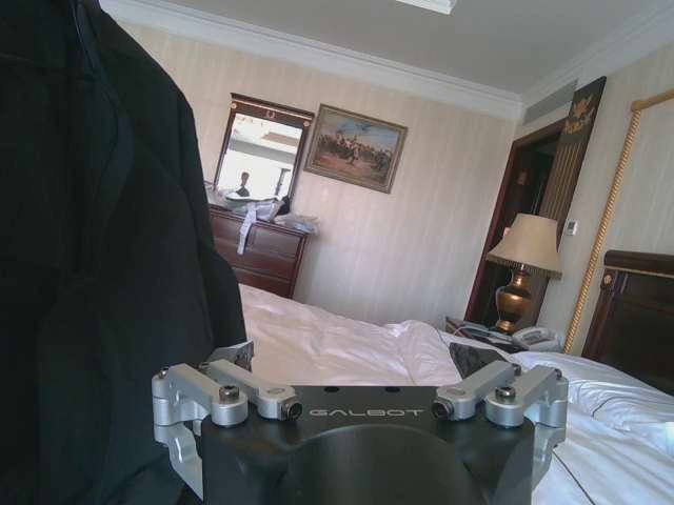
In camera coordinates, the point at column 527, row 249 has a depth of 2349 mm.
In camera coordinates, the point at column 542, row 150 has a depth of 3479 mm.
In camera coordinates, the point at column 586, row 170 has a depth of 2490 mm.
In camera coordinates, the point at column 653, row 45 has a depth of 2168 mm.
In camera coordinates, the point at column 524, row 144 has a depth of 3462 mm.
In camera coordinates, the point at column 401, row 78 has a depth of 3689 mm.
